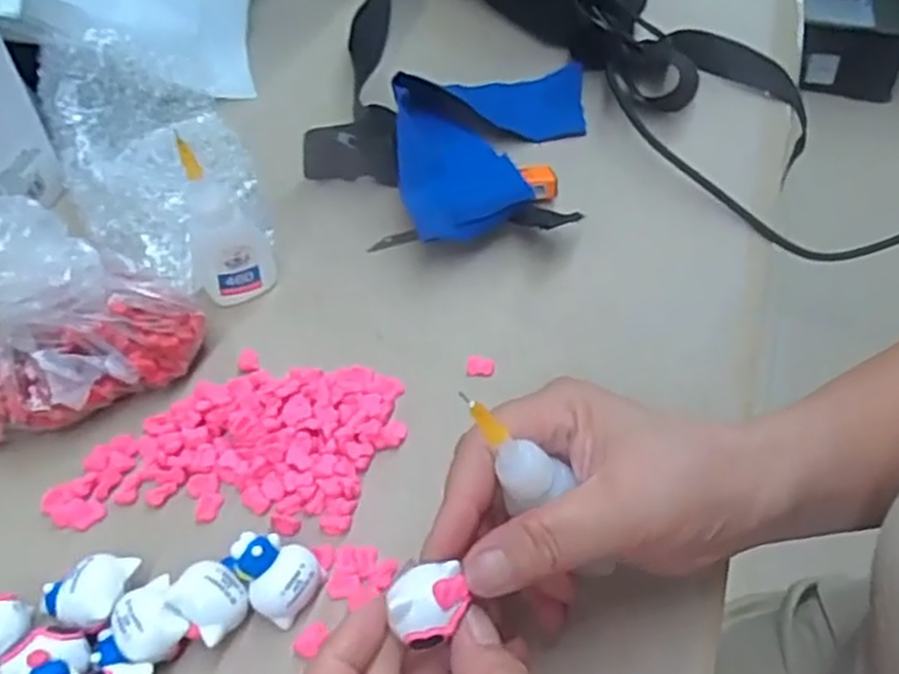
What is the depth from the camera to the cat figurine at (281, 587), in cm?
29.3
